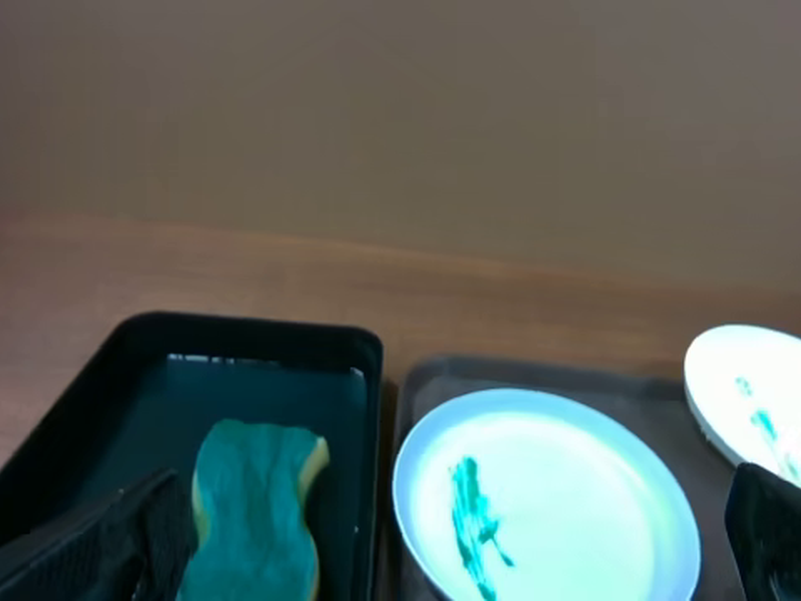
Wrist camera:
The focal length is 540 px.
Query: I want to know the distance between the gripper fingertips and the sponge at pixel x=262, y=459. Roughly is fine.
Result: 10 in
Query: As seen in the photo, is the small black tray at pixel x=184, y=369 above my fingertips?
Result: yes
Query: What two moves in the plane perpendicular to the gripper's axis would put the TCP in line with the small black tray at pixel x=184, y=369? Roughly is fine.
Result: left 8 in, down 6 in
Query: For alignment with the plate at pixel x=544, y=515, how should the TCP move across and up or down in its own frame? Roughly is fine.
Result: right 2 in, down 8 in
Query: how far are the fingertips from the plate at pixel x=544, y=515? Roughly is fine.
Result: 10 in
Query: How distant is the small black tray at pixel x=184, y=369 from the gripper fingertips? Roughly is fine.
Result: 14 in
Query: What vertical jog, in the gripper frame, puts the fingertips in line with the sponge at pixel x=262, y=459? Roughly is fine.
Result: down 6 in
